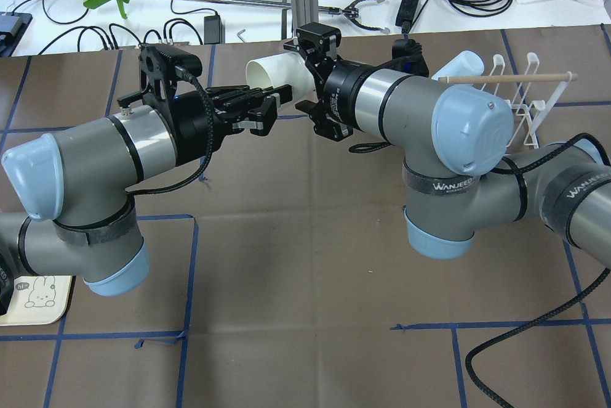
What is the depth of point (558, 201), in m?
0.42
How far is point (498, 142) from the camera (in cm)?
39.4
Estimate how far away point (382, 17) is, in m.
1.21
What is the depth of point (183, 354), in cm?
78.0
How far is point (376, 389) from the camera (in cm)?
73.9
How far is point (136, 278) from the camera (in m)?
0.50
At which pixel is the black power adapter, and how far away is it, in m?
(214, 26), 1.217 m
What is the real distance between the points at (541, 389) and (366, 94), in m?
0.60
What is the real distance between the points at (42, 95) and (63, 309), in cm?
55.6
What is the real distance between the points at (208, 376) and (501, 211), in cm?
56.8
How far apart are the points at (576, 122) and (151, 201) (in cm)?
93.7
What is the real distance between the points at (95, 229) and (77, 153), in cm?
8.2
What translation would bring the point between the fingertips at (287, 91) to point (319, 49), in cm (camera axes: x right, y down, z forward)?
4.1, -3.3, -5.8
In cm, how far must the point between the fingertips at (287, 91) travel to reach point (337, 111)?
10.4
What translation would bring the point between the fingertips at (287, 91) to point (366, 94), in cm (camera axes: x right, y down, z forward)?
8.9, 3.8, -11.7
